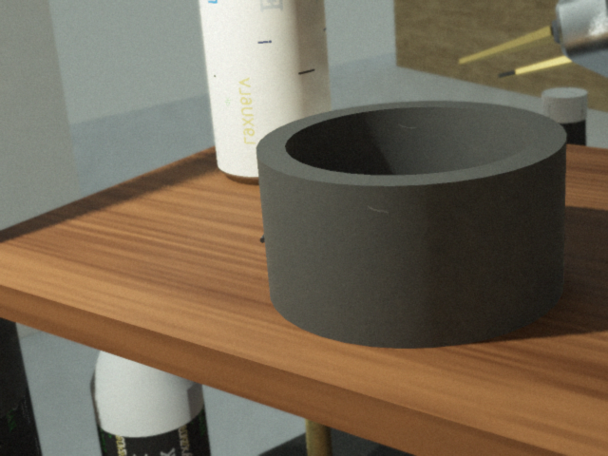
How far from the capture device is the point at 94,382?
1.692 feet

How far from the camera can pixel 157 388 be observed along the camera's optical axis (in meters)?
0.50

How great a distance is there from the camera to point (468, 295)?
26.5cm

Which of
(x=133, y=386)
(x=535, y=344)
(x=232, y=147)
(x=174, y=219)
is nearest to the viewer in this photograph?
(x=535, y=344)

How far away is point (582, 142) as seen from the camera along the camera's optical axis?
651 mm

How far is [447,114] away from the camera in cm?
32.9

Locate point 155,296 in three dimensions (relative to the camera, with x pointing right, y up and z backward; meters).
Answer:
(-0.049, -0.023, -0.317)

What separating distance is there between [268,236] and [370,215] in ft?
0.15

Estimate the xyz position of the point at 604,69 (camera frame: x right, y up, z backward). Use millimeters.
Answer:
(265, 139, -850)

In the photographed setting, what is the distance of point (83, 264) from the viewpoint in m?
0.35

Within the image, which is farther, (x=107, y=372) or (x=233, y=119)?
(x=107, y=372)

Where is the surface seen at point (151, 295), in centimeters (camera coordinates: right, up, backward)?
(-5.0, -2.2, -31.8)

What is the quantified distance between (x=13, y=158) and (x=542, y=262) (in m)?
2.48

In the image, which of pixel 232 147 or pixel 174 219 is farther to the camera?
pixel 232 147

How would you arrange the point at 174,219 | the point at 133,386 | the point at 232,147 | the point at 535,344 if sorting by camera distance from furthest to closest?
the point at 133,386 → the point at 232,147 → the point at 174,219 → the point at 535,344

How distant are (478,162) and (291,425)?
6.378 ft

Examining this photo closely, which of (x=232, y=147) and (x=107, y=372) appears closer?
(x=232, y=147)

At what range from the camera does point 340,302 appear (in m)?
0.27

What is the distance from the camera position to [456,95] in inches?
200.97

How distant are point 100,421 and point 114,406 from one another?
2.0 cm

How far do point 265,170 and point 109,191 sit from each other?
164 millimetres

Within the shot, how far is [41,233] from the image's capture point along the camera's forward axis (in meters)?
0.38

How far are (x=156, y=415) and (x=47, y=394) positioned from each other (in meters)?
2.03
